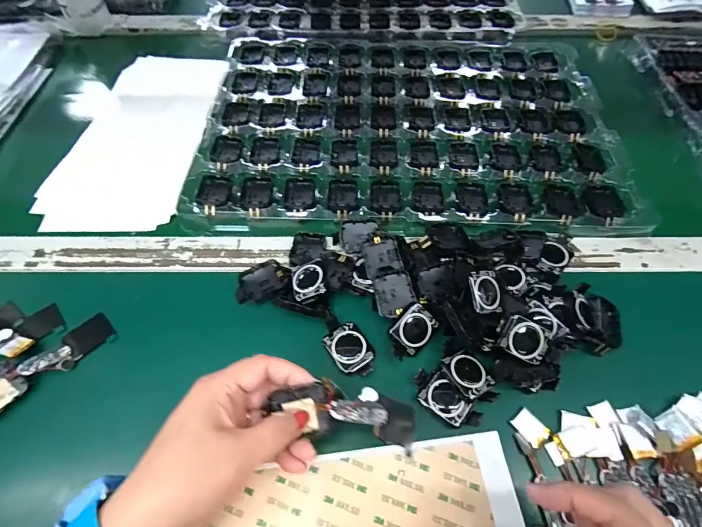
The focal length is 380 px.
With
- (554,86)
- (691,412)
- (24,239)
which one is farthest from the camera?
(554,86)

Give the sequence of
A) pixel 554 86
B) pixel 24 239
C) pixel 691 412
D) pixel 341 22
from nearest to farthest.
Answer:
1. pixel 691 412
2. pixel 24 239
3. pixel 554 86
4. pixel 341 22

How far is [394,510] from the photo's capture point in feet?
0.881

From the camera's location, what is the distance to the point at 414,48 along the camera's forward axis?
560mm

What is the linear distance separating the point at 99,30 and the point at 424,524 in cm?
76.9

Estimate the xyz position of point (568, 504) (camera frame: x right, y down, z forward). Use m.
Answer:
(0.111, 0.123, 0.195)

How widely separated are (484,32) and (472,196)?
1.106 ft

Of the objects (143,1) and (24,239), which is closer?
(24,239)

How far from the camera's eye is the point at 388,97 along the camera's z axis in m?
0.501

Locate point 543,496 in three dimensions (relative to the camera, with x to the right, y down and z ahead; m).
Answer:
(0.104, 0.125, 0.205)

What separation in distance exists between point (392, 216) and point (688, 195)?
1.272ft

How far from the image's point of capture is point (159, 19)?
0.609 meters

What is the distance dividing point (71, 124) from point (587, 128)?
0.736m

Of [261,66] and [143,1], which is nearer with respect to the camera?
[261,66]

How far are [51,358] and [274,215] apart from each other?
227mm

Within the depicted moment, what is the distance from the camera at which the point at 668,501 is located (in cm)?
26.1

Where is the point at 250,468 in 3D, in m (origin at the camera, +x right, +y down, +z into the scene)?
(-0.055, 0.113, 0.212)

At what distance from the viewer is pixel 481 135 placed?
463mm

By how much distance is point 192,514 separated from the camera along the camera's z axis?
194 mm

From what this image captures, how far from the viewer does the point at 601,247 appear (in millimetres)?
385

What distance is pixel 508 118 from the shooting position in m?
0.483

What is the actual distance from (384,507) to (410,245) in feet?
0.718

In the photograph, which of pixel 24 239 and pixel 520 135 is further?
pixel 520 135
